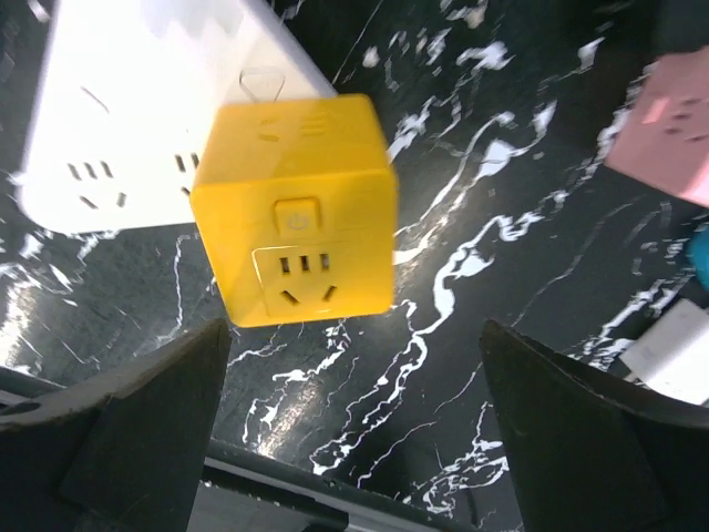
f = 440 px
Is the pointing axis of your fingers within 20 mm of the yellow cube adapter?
No.
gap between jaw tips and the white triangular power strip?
Roughly 116 mm.
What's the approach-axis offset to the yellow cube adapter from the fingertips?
Approx. 14 mm.
